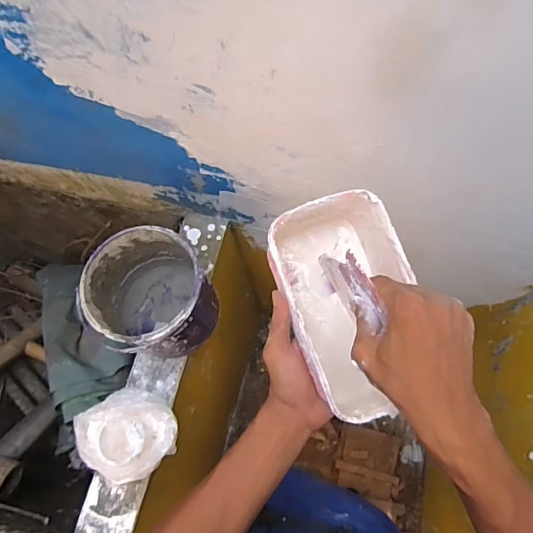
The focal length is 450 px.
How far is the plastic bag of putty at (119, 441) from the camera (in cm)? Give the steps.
Endpoints: (83, 463), (171, 409)
True size ≈ 17.0 cm
Apparent size = √((171 − 83)² + (463 − 409)²) = 103 px
Distance = focal length × true size ÷ apparent size = 450 × 17.0 ÷ 103 = 74.3 cm
